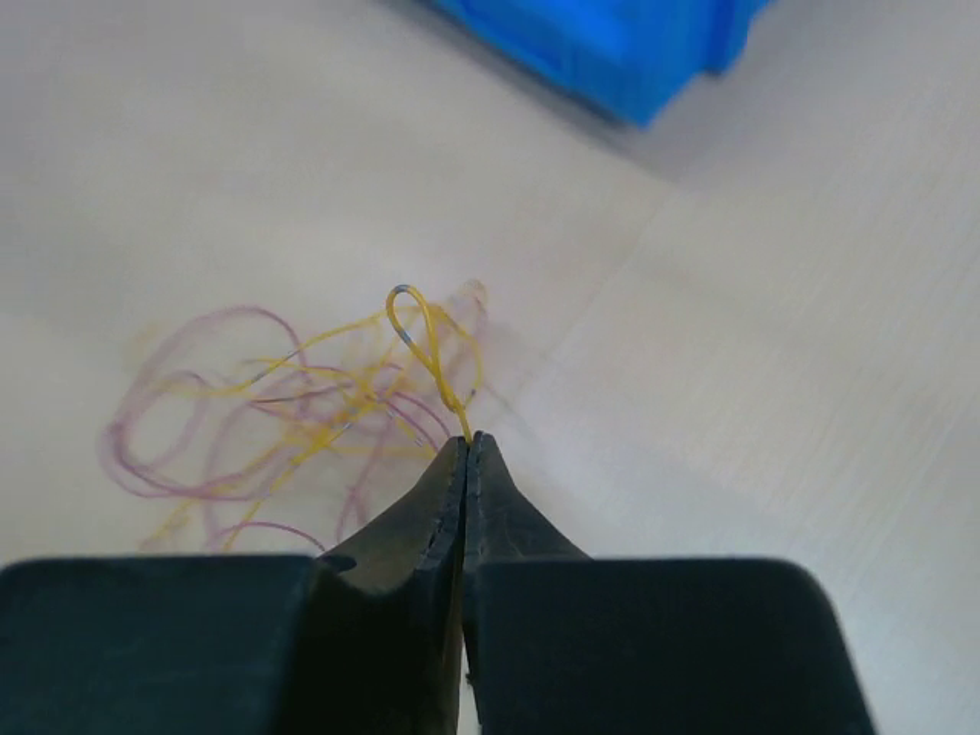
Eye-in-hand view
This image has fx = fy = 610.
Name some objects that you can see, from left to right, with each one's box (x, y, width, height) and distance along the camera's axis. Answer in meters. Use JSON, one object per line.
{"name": "purple wire", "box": [98, 306, 352, 245], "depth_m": 0.267}
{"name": "blue plastic bin", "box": [435, 0, 335, 126], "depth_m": 0.224}

